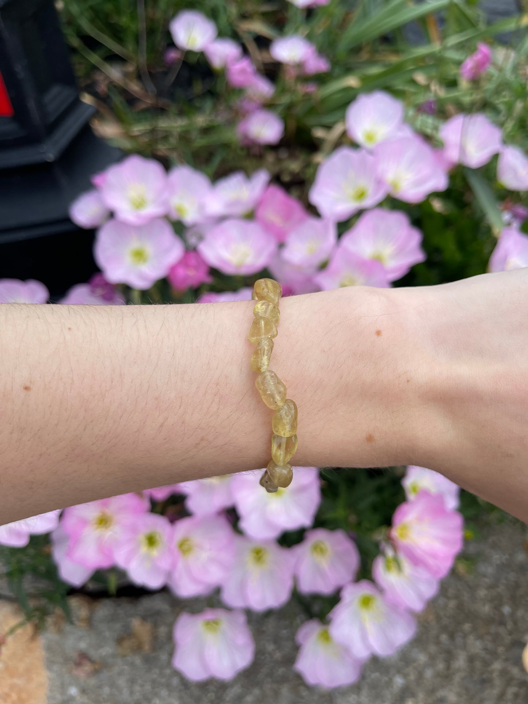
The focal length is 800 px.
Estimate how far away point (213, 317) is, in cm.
30.9
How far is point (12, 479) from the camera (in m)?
0.280
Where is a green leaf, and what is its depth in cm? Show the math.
Pixel: (485, 199)
Edges: (466, 167), (500, 233)
Apparent span = sqrt((500 - 466)^2 + (233 - 167)^2) = 74 px
True span: about 4.2 cm
Distance = focal length * true span / apparent span = 800 * 4.2 / 74 = 45.4 cm
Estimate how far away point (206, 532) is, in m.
0.365
